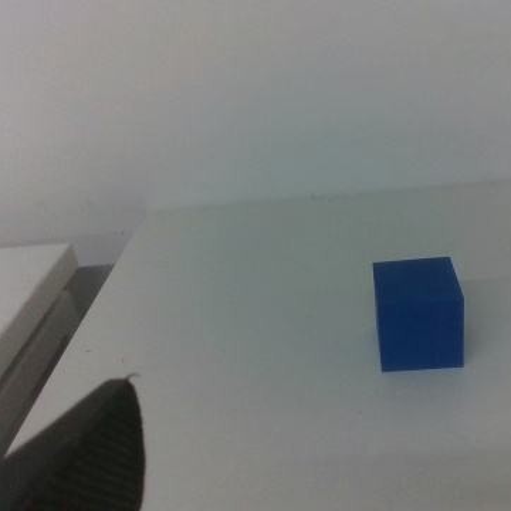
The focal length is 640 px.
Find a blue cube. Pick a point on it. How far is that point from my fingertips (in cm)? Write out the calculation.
Where the fingertips would meet: pixel (343, 413), depth ≈ 11.9 cm
Blue cube: pixel (416, 284), depth ≈ 38.3 cm
Ahead = object depth − fingertip depth = 38.3 − 11.9 = 26.4 cm
Right of the fingertips ≈ 5.2 cm
Down from the fingertips ≈ -1.3 cm
Straight-line distance = √(ahead² + right² + down²) = √(26.4² + 5.2² + (-1.3)²) = 26.9 cm
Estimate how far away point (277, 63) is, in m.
0.573
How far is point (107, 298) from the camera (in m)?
0.517
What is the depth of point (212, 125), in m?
0.603
